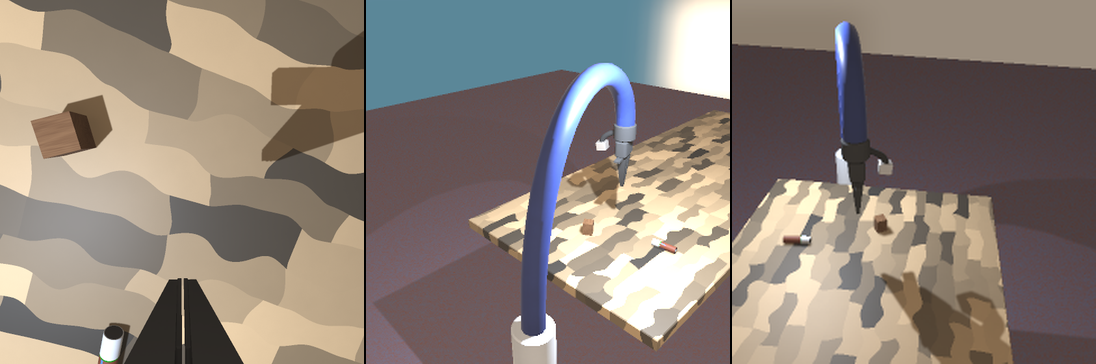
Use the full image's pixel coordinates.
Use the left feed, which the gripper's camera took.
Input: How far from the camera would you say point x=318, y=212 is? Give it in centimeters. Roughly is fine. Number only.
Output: 23
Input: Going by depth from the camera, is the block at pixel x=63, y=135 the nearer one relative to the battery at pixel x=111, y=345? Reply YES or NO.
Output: YES.
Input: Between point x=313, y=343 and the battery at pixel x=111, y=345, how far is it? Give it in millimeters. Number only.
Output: 194
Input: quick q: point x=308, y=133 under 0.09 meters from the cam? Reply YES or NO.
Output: NO.
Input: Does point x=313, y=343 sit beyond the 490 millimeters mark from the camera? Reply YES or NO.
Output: NO.
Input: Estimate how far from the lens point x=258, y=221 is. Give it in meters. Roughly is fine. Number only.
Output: 0.23
